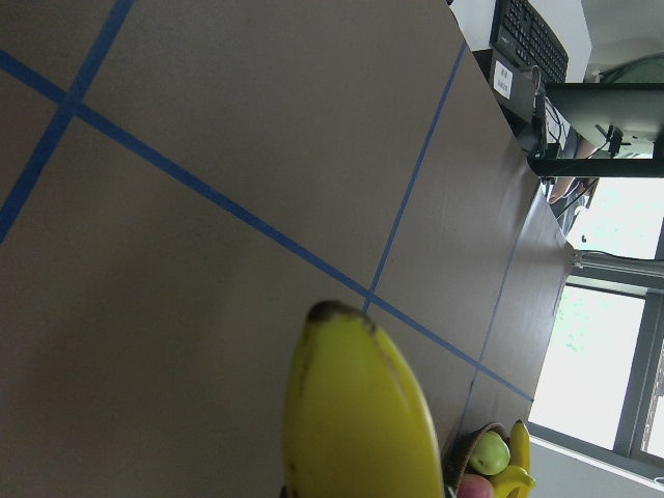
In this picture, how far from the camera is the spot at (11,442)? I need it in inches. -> 12.5in
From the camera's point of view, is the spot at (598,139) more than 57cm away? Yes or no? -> Yes
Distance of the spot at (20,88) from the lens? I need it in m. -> 0.295m
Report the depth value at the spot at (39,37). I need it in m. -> 0.299m
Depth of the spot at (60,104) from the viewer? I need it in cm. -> 31.3cm
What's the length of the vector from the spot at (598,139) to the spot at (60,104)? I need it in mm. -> 1061mm
